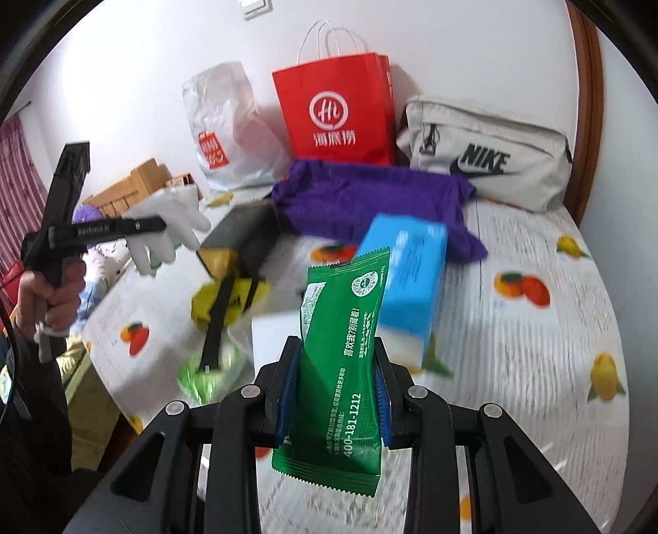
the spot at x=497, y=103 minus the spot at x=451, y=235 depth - 0.094 metres
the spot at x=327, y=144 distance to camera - 0.499 metres
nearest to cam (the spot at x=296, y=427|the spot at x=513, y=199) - the spot at x=296, y=427
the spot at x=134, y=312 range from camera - 0.333 metres
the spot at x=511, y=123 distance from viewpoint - 0.311 metres
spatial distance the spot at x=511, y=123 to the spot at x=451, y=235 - 0.291 metres
